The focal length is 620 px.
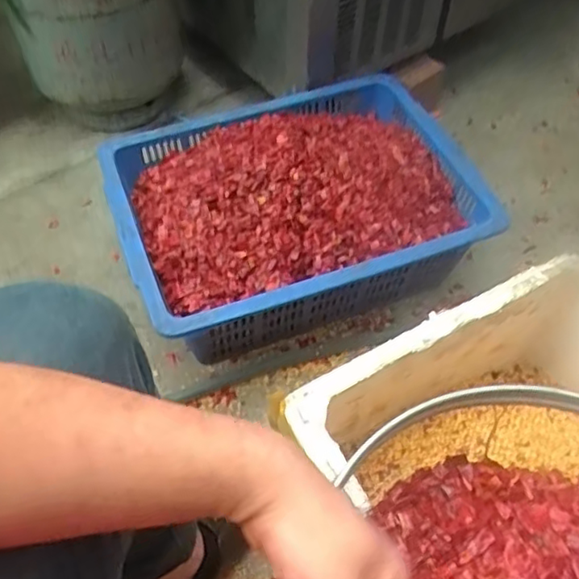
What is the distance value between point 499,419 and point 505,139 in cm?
71.6

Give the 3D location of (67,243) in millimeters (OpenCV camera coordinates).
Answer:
(-411, -86, 1145)

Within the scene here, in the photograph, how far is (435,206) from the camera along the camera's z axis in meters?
0.948

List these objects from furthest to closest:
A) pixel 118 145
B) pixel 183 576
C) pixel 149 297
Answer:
pixel 118 145
pixel 149 297
pixel 183 576

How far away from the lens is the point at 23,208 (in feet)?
3.628

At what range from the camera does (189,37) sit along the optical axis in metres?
1.251

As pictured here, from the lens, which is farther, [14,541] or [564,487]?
[564,487]

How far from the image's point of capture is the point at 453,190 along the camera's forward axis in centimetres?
97.6

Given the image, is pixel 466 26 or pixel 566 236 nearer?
pixel 566 236

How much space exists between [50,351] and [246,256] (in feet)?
1.609

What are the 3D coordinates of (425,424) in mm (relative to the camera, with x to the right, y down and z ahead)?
(167, 166, 759)

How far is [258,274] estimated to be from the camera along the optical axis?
871 mm

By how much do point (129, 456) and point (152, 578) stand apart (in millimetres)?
328

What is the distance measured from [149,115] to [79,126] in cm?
14.8

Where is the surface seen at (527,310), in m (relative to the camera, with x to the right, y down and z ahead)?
(0.288, 0.025, 0.747)

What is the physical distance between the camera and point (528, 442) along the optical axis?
0.719 metres

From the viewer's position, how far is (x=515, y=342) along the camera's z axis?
831mm

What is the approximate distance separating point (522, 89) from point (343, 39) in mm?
478

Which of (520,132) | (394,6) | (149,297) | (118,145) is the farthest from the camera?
(520,132)

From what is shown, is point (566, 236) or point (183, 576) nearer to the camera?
point (183, 576)

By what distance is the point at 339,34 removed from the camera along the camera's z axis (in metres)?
1.086

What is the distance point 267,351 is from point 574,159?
73.9 cm

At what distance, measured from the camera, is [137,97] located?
120.7cm
